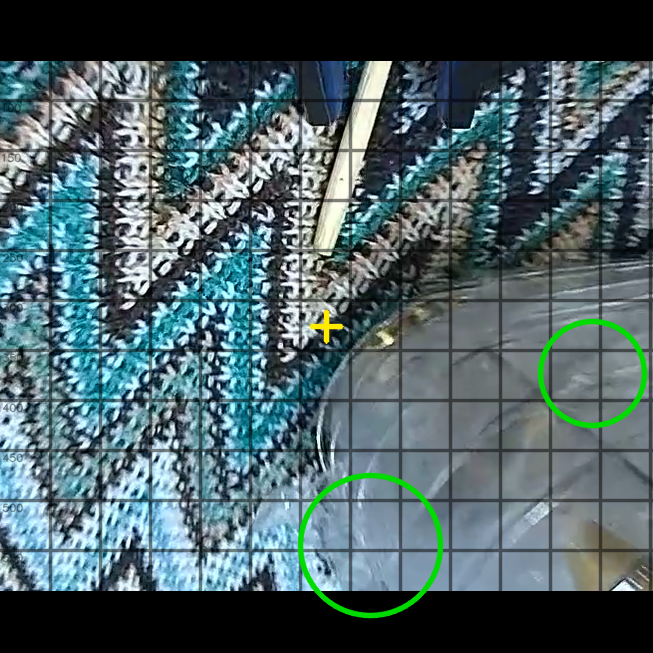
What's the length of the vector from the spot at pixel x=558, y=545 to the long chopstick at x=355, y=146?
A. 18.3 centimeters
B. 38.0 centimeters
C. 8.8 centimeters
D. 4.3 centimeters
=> C.
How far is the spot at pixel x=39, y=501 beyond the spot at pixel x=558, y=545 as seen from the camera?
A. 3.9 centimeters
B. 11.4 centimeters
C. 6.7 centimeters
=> C.
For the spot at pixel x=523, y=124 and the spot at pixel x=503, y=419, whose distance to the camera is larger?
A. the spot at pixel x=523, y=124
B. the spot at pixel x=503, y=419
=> A.
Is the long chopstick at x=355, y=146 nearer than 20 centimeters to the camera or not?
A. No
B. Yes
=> B.
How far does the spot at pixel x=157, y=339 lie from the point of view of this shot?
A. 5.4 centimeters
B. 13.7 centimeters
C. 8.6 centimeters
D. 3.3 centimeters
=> B.
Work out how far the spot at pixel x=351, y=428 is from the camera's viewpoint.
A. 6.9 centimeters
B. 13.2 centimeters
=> B.
